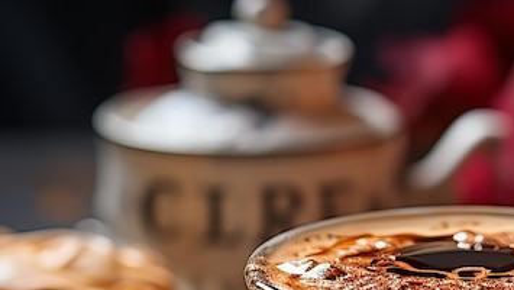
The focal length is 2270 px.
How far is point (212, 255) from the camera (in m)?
0.69
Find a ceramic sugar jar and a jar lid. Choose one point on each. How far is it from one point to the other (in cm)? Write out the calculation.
Ceramic sugar jar: pixel (255, 154), depth ≈ 67.0 cm
Jar lid: pixel (261, 39), depth ≈ 69.7 cm
Offset across the image ≈ 3.7 cm
Depth offset = 69.7 - 67.0 = 2.7 cm
Straight-line distance = √(offset across the image² + depth offset²) = √(3.7² + 2.7²) = 4.6 cm
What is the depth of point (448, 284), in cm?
49.1
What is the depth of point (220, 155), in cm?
67.0
